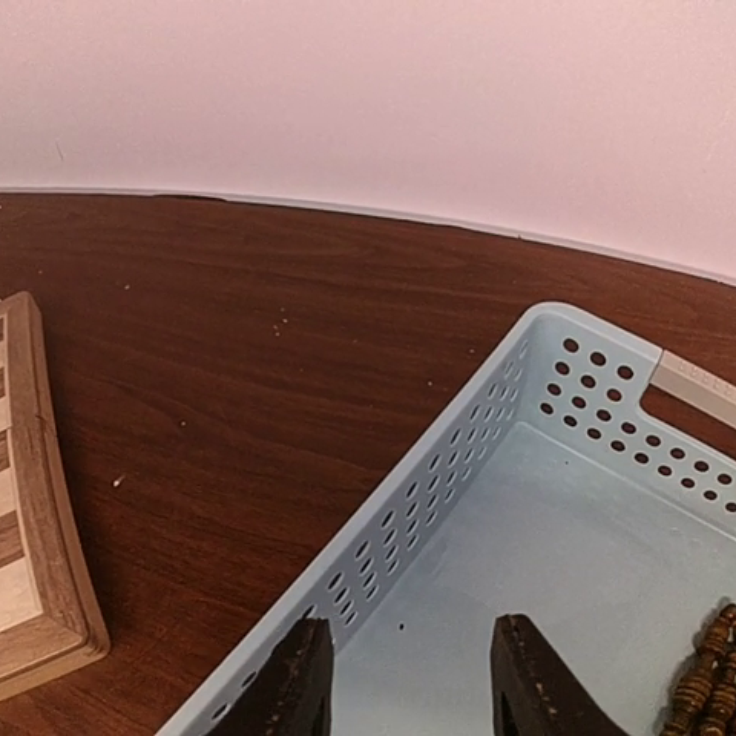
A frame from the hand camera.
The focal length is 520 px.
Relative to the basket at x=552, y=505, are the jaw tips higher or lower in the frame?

lower

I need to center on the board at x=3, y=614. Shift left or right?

left

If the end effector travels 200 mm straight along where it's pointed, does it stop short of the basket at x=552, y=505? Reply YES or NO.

NO

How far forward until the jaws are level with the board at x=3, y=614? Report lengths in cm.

5.0 cm

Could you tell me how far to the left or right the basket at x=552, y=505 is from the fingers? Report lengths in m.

0.075 m right

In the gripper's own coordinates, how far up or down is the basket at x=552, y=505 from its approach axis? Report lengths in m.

0.083 m down

